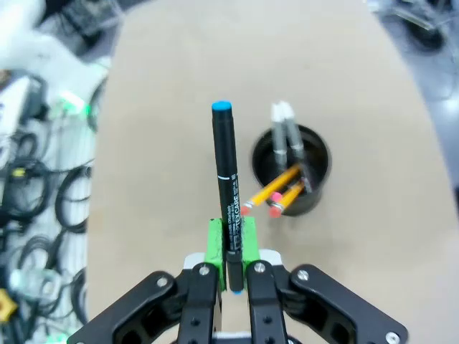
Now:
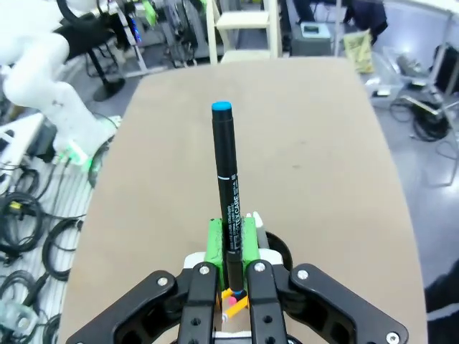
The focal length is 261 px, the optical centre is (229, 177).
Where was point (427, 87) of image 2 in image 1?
[417, 3]
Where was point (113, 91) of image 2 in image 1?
[93, 43]
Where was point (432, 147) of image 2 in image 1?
[427, 62]
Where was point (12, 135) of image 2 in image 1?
[2, 109]
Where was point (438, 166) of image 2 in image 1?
[437, 80]
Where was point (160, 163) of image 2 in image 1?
[163, 86]
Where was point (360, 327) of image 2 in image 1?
on the gripper
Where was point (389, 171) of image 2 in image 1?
[396, 70]
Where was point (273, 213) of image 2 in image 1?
[289, 115]
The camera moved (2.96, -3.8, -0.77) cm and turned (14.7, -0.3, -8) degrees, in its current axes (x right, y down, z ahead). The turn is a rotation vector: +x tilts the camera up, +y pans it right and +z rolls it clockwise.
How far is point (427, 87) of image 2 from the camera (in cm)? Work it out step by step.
Match in image 1: (417, 3)
Lens distortion: too large to triangulate
Estimated depth ≈ 154.7 cm
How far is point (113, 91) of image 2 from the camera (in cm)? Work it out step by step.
Match in image 1: (93, 43)
Lens distortion: too large to triangulate
Estimated depth ≈ 233.3 cm
